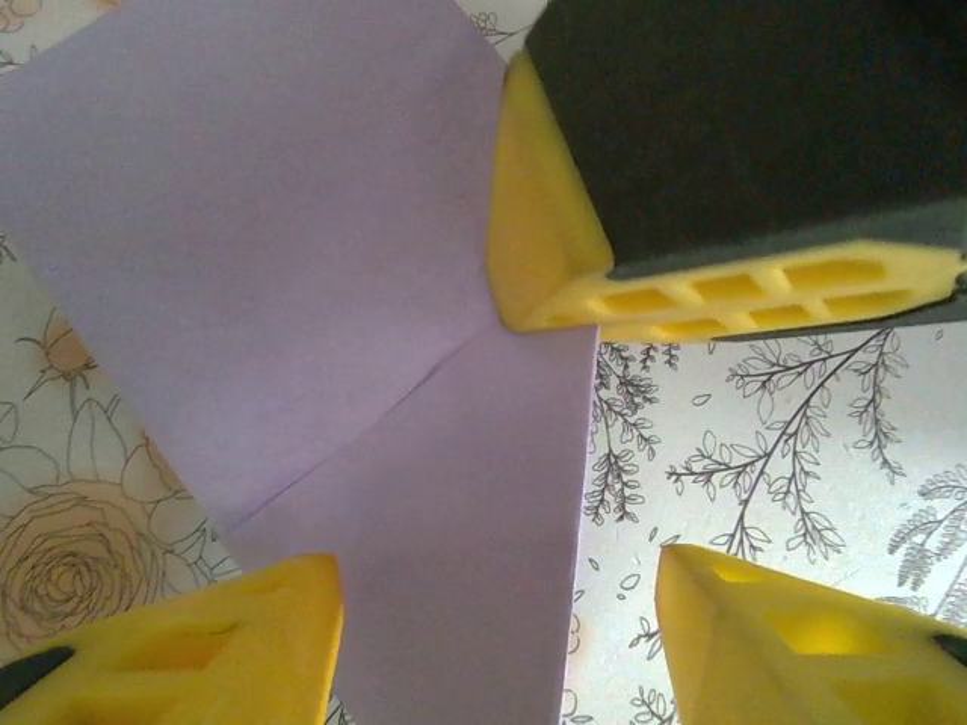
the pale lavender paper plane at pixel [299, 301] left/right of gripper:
Left
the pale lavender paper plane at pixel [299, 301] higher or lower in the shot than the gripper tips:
Higher
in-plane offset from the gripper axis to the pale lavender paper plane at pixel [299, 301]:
Left: 4 centimeters, then up: 4 centimeters
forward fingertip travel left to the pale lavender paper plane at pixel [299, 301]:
3 centimeters
